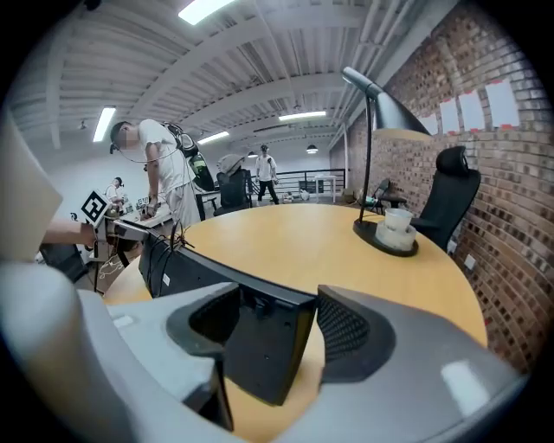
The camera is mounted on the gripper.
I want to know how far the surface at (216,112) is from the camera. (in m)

~2.571 m.

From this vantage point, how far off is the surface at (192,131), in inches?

~129.0 in.

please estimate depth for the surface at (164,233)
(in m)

~2.724 m.

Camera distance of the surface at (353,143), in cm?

~333.3 cm.

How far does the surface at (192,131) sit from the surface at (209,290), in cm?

~509.7 cm.

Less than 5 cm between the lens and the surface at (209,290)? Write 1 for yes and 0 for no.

0

